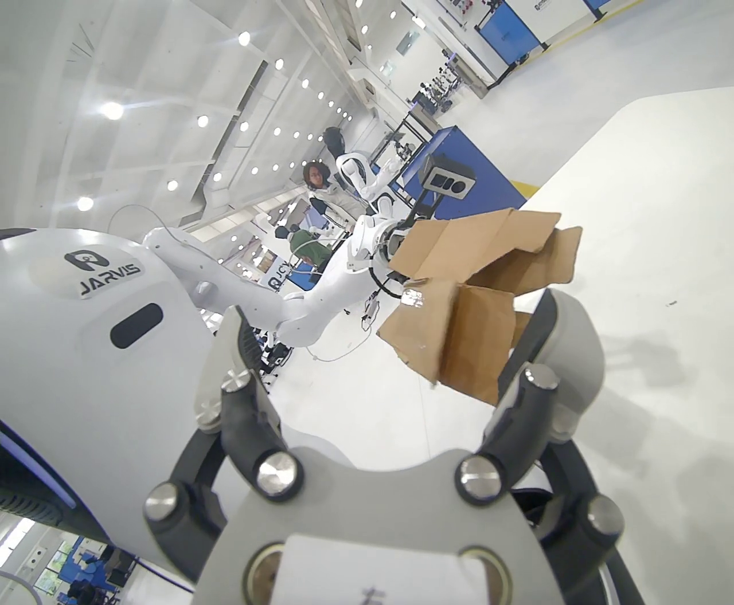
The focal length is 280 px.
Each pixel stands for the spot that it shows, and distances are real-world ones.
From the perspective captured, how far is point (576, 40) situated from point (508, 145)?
197.4 cm

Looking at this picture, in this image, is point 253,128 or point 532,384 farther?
point 253,128

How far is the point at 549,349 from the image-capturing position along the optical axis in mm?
86

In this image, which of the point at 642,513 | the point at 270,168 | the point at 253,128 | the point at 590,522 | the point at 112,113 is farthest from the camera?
the point at 270,168

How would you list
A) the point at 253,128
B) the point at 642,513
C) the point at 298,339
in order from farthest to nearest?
the point at 253,128
the point at 298,339
the point at 642,513

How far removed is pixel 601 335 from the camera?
1.200 feet

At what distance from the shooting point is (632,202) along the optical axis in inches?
17.91

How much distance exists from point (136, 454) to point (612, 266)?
641 millimetres

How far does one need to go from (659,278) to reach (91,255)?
663 mm

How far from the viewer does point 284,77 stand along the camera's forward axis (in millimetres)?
5336

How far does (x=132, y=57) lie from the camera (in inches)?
119.87

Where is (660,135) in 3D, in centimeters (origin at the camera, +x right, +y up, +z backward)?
(54.5, 28.9, -49.4)

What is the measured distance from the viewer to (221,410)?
80 millimetres

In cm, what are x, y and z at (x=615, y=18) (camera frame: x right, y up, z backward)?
(264.2, 295.5, -273.9)

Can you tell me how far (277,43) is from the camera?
4.770 meters

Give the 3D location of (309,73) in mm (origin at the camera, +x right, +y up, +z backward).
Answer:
(-1405, 4619, -5806)

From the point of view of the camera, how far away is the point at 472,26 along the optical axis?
177.23 inches

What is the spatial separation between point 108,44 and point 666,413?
508.4 cm

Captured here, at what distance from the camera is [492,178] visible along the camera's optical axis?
1.485 meters

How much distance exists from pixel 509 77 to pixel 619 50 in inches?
116.33

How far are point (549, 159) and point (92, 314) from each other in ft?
8.898
